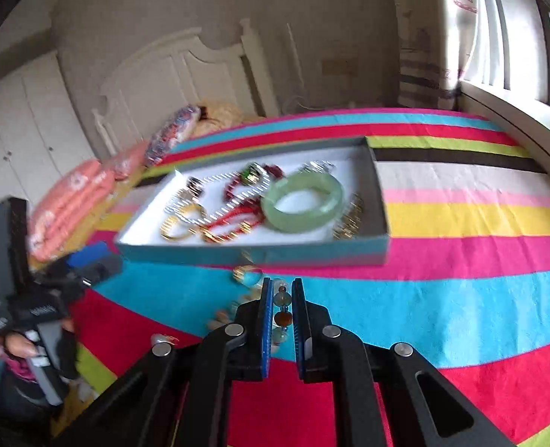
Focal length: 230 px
Query: The spot at pixel (467, 304) — depth? Use mm. Digits only.
Result: 112
Query: Depth estimate for the spot at pixel (289, 373), please. Use mm. Digits only.
Result: 121
Query: Which is the closer of the two, the spot at pixel (277, 425) or the spot at pixel (340, 150)?
Result: spot at pixel (277, 425)
Query: Given 90 millimetres, is the spot at pixel (357, 195) nearer the camera than that? Write 1 for yes and 0 for no.
Result: 0
Query: depth of the spot at pixel (157, 114)
Use mm. Digits only.
Result: 1281
Query: The spot at pixel (132, 248) is how far from the camera? Use mm. Digits only.
Result: 226
Query: Between the spot at pixel (289, 373) and the spot at pixel (467, 304), what's the distance? Use mm. Digits only.
Result: 130
